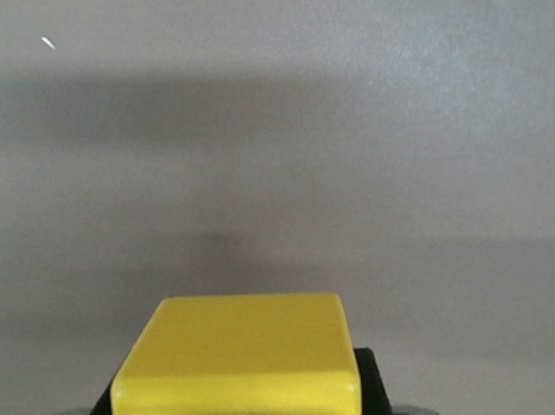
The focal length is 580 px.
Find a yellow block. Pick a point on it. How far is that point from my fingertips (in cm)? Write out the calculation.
Where the fingertips would meet: pixel (250, 375), depth ≈ 16.4 cm
Yellow block: pixel (236, 387), depth ≈ 11.9 cm
Forward = object depth − fingertip depth = 11.9 − 16.4 = -4.5 cm
Right of the fingertips ≈ 0.0 cm
Down from the fingertips ≈ -1.4 cm
Distance = √(forward² + right² + down²) = √((-4.5)² + 0.0² + (-1.4)²) = 4.7 cm
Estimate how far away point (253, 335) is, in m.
0.137
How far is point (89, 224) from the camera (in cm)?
25.1
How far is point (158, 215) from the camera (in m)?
0.250
